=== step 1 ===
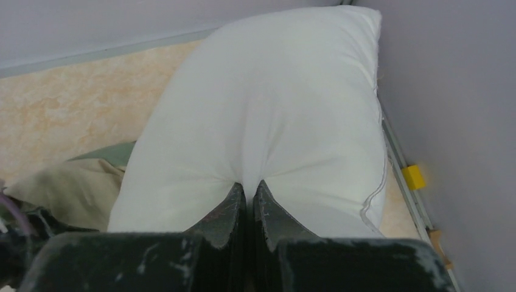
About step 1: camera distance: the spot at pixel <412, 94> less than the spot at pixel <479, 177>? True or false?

False.

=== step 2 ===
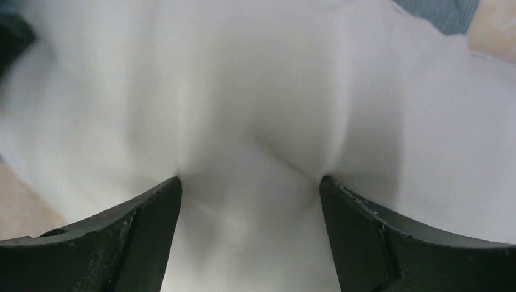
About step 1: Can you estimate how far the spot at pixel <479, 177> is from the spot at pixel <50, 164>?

77.8 centimetres.

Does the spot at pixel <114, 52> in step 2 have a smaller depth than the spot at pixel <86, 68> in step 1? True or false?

True.

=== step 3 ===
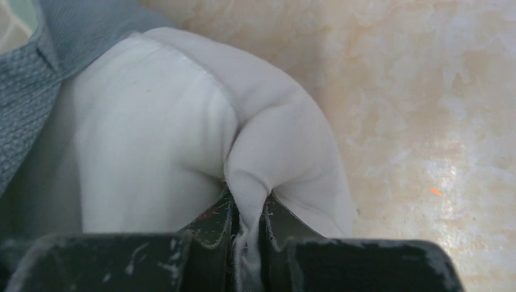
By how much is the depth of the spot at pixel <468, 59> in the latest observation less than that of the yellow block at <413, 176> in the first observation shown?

33.8 centimetres.

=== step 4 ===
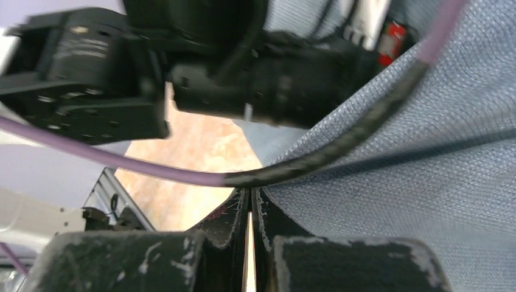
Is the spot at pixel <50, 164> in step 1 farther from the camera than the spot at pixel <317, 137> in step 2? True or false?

True.

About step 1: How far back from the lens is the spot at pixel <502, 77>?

37.3 centimetres.

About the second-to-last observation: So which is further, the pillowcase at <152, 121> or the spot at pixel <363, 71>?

The spot at pixel <363, 71>.

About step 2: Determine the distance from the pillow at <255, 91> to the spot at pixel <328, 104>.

4.1 centimetres.

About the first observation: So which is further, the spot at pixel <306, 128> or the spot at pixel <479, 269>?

The spot at pixel <479, 269>.

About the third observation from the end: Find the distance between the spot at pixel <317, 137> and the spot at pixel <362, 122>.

2.7 centimetres.

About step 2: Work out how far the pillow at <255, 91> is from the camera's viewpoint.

15.0 centimetres.

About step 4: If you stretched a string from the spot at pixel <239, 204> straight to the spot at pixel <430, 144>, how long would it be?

9.3 centimetres.

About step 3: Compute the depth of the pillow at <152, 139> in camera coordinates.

17.9 centimetres.

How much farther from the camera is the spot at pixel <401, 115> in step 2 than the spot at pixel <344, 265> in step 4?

12.0 centimetres.

